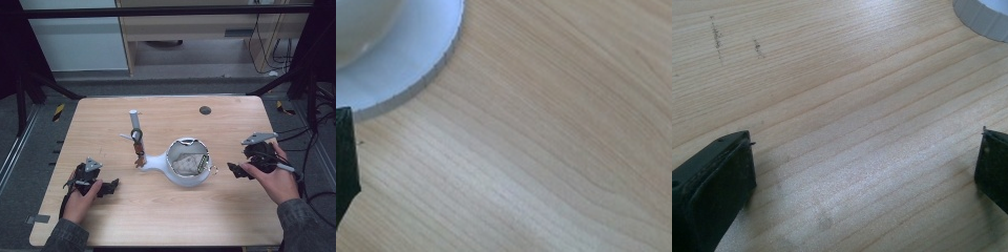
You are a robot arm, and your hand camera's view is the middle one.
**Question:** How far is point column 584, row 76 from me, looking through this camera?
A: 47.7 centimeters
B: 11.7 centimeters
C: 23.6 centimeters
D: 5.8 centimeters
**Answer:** C: 23.6 centimeters

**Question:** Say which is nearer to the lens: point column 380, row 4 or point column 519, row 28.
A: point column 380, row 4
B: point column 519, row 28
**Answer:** A: point column 380, row 4

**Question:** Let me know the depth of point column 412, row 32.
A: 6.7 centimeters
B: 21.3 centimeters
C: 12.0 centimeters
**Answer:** B: 21.3 centimeters

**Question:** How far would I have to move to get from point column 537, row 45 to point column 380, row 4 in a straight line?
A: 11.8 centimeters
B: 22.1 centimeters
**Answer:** A: 11.8 centimeters

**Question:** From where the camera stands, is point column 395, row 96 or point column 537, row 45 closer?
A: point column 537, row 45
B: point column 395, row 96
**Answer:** B: point column 395, row 96

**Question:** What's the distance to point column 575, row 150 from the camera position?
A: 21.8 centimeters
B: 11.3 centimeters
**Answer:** A: 21.8 centimeters

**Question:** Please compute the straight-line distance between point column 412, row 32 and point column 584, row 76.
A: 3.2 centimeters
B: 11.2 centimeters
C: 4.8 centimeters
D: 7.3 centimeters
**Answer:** B: 11.2 centimeters

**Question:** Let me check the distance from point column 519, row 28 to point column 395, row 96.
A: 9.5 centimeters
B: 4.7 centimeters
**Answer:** A: 9.5 centimeters

